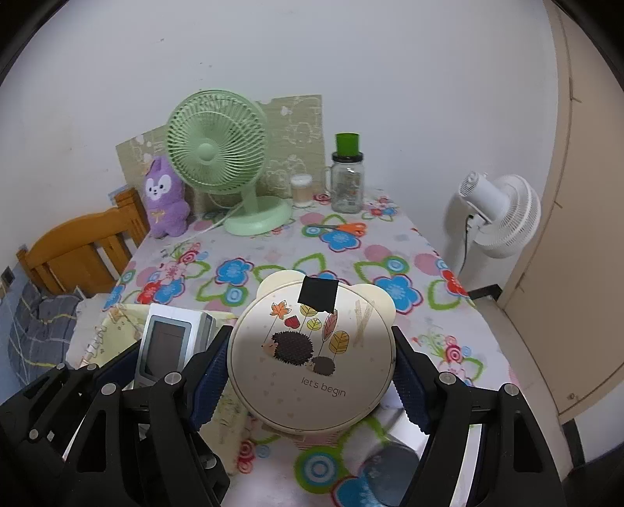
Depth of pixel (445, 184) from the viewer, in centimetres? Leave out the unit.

68.2

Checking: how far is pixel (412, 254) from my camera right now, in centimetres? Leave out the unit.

42.8

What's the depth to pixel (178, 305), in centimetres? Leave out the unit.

37.5

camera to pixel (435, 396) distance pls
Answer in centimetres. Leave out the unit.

6.5

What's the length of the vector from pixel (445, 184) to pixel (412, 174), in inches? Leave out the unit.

5.7

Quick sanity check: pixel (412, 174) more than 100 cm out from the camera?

Nope.

